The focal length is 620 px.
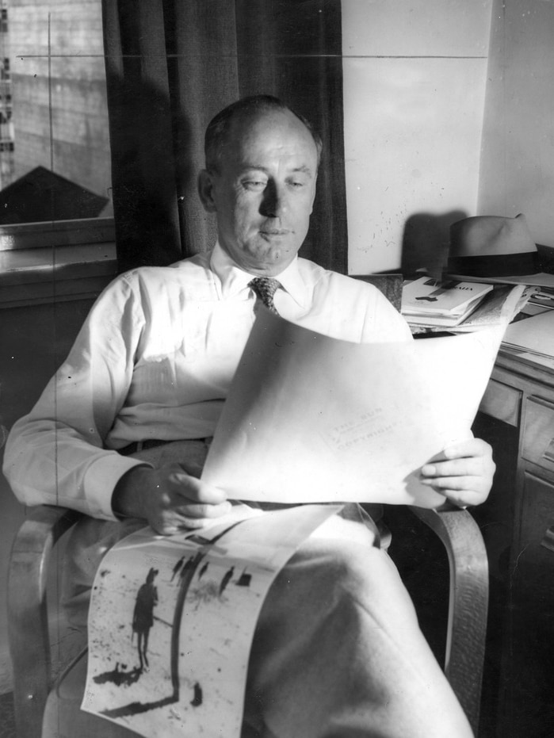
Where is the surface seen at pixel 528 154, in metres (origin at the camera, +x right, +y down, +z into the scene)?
(0.47, -0.40, 1.15)

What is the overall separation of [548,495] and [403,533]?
11.7 inches

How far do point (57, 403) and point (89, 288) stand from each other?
20 centimetres

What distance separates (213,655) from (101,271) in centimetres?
62

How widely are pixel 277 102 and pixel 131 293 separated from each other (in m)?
0.38

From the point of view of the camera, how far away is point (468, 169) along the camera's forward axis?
1.15 metres

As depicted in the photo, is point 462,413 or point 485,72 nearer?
point 462,413

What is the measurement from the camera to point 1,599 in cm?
112

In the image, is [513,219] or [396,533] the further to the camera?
[513,219]

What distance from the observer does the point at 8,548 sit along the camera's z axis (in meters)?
1.13

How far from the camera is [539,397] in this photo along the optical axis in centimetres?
110

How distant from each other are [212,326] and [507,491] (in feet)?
2.24

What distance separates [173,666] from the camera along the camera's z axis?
31.3 inches

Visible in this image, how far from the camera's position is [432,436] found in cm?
83

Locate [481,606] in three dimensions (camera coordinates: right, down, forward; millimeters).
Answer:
(295, 343, 893)

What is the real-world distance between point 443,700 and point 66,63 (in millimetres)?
984

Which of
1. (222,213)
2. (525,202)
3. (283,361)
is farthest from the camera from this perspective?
(525,202)

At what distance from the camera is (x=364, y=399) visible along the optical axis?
0.78 metres

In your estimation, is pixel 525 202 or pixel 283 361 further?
pixel 525 202

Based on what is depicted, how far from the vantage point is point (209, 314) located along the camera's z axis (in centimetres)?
104

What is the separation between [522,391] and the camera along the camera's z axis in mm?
1122

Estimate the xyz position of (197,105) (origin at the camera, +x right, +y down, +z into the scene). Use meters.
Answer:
(-0.12, -0.40, 0.94)

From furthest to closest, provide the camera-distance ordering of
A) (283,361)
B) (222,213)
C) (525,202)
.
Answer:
(525,202), (222,213), (283,361)
